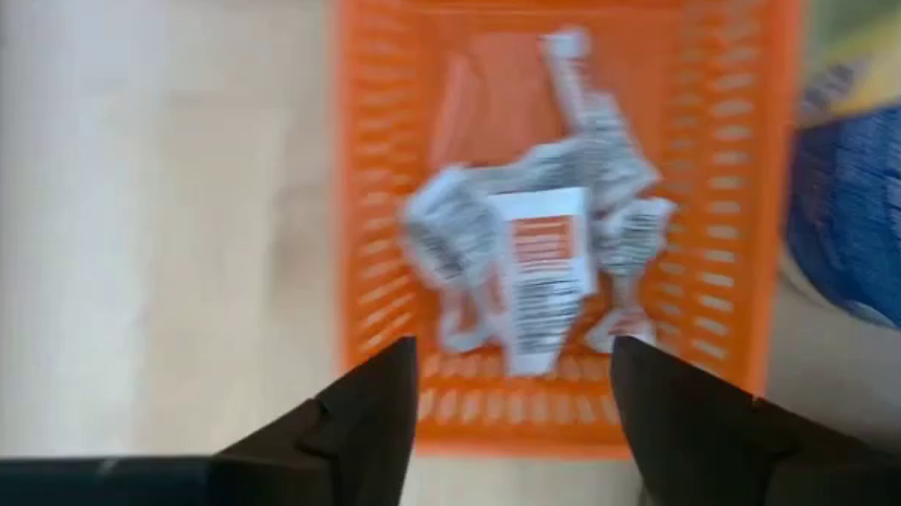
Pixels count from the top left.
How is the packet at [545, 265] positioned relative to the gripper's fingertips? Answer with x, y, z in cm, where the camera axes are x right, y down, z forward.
(1.6, -2.0, 5.2)
